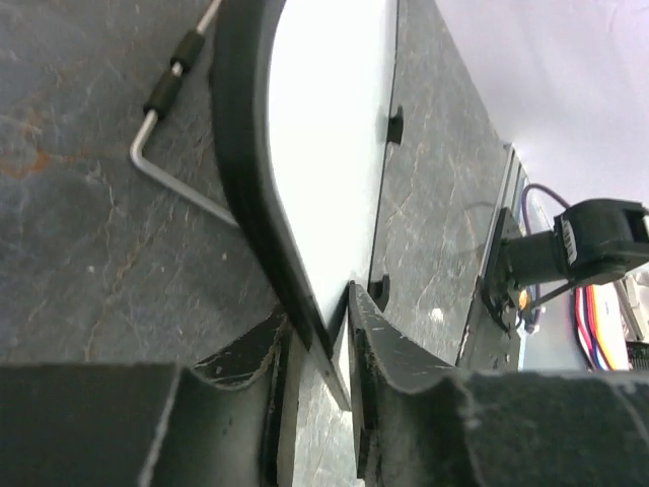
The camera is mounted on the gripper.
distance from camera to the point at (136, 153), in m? 0.181 meters
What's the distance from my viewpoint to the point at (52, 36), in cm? 16.7 centimeters
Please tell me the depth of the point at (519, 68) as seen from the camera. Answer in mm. 634 millimeters
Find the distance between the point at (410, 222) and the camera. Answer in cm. 36.1 centimeters
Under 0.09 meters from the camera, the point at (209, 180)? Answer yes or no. No
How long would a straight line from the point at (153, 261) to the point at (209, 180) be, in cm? 5.5 centimeters
